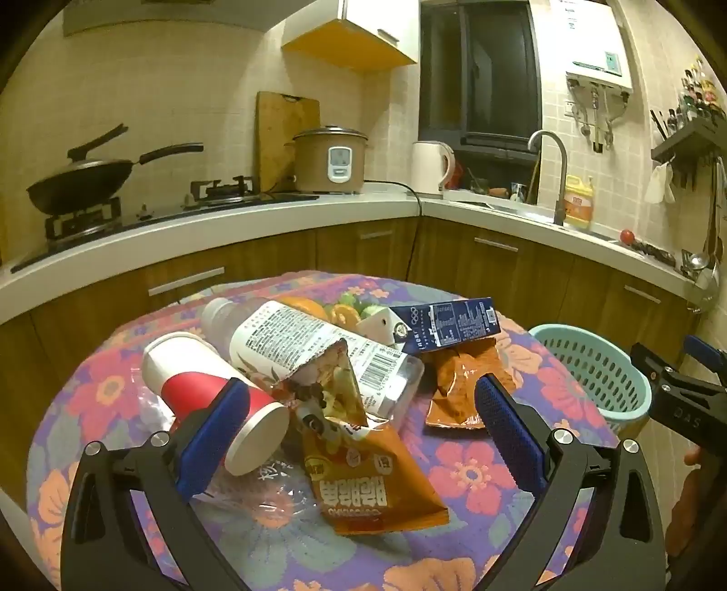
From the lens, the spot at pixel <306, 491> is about 0.144m away.
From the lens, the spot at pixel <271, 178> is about 0.975m away.
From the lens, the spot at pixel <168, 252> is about 0.353m away.
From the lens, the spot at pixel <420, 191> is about 1.050m away.
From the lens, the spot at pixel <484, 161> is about 1.231m away.
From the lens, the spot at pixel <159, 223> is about 0.366m away.
